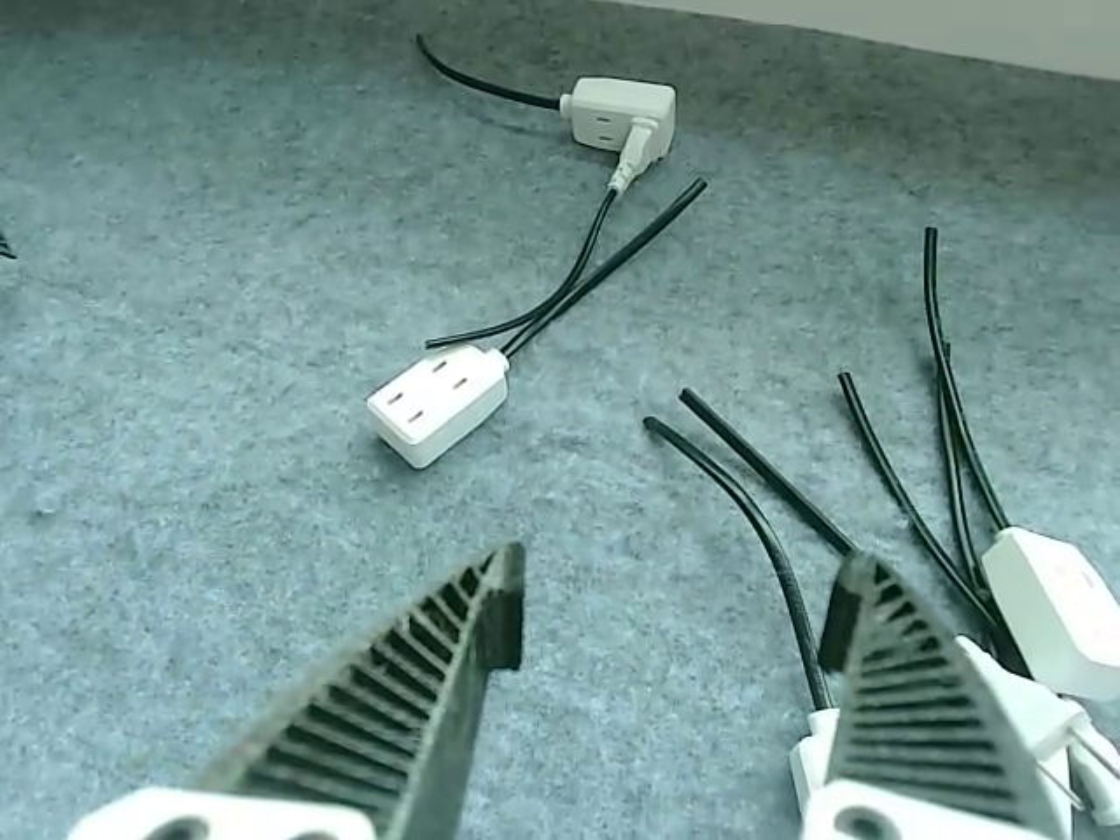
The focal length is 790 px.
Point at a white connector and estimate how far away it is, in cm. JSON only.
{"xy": [452, 389], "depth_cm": 30.1}
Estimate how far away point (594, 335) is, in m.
0.335
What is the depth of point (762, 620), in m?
0.266
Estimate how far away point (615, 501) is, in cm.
29.2
